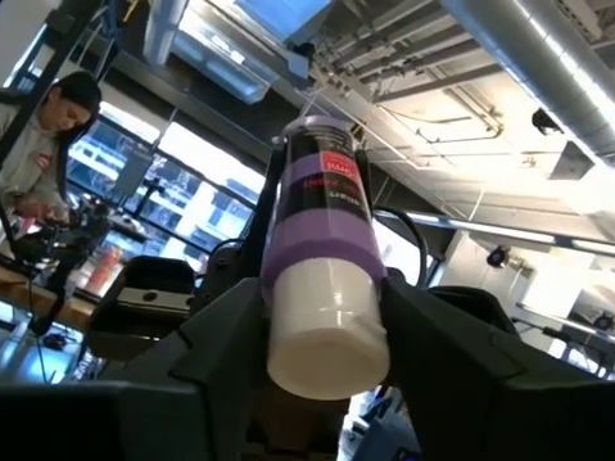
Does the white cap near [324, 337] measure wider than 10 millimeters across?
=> yep
